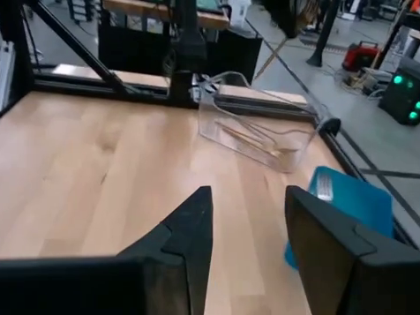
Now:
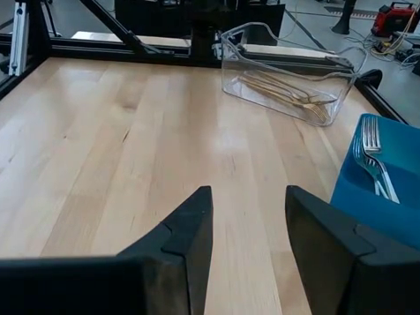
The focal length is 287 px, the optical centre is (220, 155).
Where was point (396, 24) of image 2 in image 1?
[364, 60]
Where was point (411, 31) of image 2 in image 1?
[377, 67]
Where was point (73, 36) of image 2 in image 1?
[56, 70]
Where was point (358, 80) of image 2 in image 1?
[321, 128]
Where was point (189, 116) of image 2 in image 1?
[164, 159]
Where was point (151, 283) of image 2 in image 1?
on the gripper
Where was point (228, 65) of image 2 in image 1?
[203, 109]
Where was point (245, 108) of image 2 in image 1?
[217, 152]
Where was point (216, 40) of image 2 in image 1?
[193, 84]
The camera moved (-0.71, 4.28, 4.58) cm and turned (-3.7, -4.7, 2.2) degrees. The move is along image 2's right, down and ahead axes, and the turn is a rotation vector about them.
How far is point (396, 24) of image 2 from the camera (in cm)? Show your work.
Same point in image 1: (364, 60)
Lens distortion: small
Corrected for the turn = (364, 60) rotated by (3.7, 4.7, -2.2) degrees = (395, 28)
Disparity in y = 28 - 24 = 4 px, too small to triangulate
Estimated depth ≈ 353.3 cm
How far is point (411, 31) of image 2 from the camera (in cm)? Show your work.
Same point in image 1: (377, 67)
Lens distortion: small
Corrected for the turn = (377, 67) rotated by (3.7, 4.7, -2.2) degrees = (409, 34)
Disparity in y = 34 - 31 = 3 px, too small to triangulate
Estimated depth ≈ 350.5 cm
